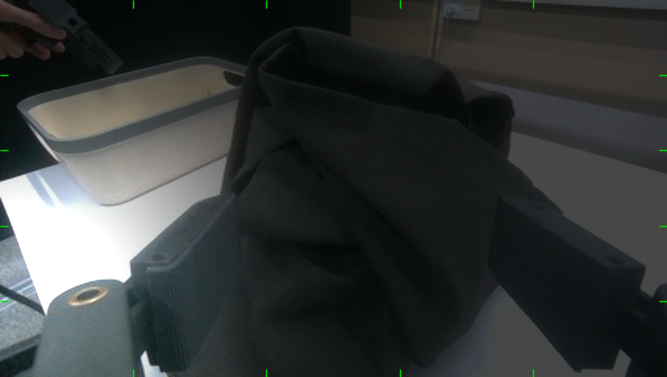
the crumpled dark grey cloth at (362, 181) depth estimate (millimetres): 163
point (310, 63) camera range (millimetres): 190
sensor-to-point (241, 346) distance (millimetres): 194
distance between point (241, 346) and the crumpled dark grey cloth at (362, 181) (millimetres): 119
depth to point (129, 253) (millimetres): 327
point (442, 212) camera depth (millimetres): 166
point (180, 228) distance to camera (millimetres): 76
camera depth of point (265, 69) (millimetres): 171
